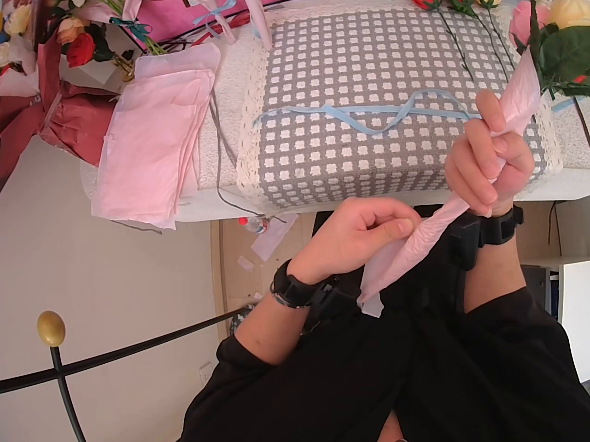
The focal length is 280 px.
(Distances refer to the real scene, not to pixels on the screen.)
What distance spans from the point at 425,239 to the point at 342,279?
0.106m

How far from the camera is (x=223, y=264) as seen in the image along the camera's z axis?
1.382 m

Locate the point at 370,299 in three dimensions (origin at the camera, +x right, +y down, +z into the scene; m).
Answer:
(0.089, 0.095, 0.322)

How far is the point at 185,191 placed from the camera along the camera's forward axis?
1.351 ft

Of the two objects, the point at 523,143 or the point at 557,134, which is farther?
the point at 557,134

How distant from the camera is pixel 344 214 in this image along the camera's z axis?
0.269 metres

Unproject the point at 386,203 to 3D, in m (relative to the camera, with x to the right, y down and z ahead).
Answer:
(0.089, -0.018, 0.268)

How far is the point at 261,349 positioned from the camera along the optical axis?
1.103 feet

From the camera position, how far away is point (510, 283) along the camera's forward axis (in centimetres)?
25.9

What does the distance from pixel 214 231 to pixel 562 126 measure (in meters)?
1.370

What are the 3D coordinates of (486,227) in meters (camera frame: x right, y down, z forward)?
(0.198, 0.005, 0.247)

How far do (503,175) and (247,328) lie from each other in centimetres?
34.2

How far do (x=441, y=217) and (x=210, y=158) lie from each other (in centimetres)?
33.3

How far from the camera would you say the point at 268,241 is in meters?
1.326

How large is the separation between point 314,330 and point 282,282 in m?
0.134

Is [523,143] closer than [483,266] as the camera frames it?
Yes

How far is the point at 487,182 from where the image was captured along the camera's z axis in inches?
6.93

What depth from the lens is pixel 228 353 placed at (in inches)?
14.38

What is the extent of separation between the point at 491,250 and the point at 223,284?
1.275 m

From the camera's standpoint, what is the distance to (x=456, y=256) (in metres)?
0.270
